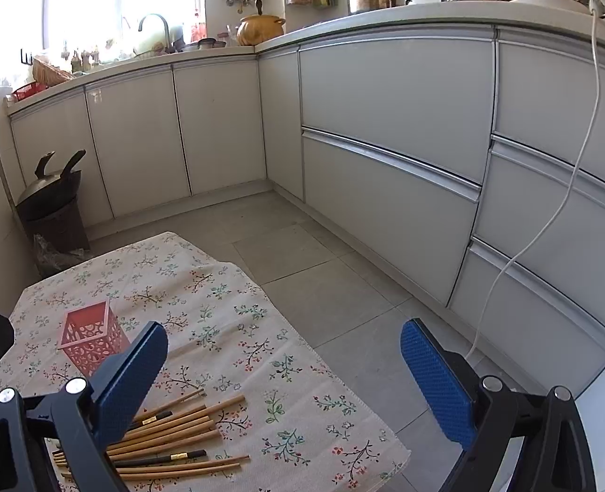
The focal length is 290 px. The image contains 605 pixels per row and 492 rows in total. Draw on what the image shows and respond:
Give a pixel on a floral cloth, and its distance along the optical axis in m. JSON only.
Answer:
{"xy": [281, 403], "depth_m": 0.309}

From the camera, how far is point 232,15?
4.453 ft

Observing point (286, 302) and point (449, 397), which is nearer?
point (449, 397)

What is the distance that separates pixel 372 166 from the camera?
0.766 metres

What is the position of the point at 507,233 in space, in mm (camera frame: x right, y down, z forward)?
(399, -22, 461)

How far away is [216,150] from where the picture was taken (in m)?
1.271

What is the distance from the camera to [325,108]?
2.813 feet

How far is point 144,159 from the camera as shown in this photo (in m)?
1.109

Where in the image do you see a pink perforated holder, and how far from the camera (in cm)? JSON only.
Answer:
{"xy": [91, 342], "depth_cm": 25.8}

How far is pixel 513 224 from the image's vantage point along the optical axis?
44.5 cm

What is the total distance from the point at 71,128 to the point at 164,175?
1.669ft

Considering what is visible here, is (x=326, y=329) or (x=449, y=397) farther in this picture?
(x=326, y=329)

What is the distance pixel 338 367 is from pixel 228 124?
1.124 m

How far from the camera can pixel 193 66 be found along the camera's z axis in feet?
3.334

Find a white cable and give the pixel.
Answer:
(540, 234)

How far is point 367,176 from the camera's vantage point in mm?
799

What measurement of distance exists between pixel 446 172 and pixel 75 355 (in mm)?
720

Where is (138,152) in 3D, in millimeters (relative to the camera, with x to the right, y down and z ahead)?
(-715, -411, 1081)

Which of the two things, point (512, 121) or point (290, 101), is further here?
point (290, 101)

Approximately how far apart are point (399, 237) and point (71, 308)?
0.798 metres
